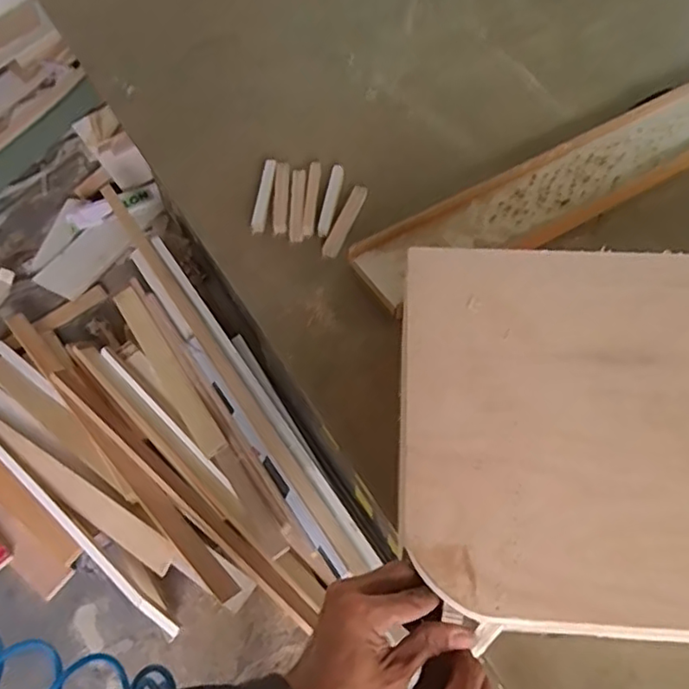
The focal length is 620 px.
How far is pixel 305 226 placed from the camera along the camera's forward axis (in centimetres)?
81.2

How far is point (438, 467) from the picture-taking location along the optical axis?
46.7cm

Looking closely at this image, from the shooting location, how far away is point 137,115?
98.2 cm

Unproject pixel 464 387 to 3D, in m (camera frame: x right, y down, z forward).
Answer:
(0.099, 0.035, 0.509)

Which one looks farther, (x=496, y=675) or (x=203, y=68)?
(x=203, y=68)

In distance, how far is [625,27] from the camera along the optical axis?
1.019 m

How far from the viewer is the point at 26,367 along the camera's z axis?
5.190 feet

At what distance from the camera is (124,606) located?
1.317m

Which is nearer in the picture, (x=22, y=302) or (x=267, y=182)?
(x=267, y=182)

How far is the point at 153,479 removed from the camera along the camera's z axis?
1.386m

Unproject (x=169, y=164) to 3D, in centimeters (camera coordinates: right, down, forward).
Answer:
(-26.0, -26.8, 91.7)

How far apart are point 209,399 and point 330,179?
2.447 ft

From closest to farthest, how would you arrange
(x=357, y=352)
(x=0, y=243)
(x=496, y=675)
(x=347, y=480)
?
1. (x=496, y=675)
2. (x=357, y=352)
3. (x=347, y=480)
4. (x=0, y=243)

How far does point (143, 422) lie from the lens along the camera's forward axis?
146.4 cm

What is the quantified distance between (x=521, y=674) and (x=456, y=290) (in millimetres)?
333

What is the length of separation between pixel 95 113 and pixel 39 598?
55.73 inches

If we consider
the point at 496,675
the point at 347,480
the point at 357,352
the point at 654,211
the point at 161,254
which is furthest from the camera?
the point at 161,254

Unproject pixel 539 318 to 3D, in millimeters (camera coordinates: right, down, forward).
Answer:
(172, -23, 545)

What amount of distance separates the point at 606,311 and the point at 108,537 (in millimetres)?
1199

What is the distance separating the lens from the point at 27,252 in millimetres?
1837

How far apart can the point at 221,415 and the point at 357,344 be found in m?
0.773

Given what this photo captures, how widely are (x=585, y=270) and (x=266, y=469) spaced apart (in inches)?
37.09

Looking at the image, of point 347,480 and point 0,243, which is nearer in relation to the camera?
point 347,480
